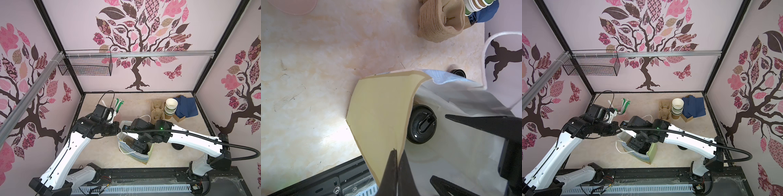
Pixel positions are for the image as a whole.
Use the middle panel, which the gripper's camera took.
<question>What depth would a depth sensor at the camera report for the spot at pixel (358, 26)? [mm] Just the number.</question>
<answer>300</answer>
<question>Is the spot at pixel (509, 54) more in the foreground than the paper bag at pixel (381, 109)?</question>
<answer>no</answer>
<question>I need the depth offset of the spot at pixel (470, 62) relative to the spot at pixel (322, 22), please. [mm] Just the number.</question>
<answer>268</answer>
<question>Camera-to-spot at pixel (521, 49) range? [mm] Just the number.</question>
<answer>506</answer>
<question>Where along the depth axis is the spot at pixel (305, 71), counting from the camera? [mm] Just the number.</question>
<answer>265</answer>
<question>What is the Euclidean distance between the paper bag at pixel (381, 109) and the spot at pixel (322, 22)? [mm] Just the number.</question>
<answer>267</answer>
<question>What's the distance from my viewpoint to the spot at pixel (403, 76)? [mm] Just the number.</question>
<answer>108</answer>
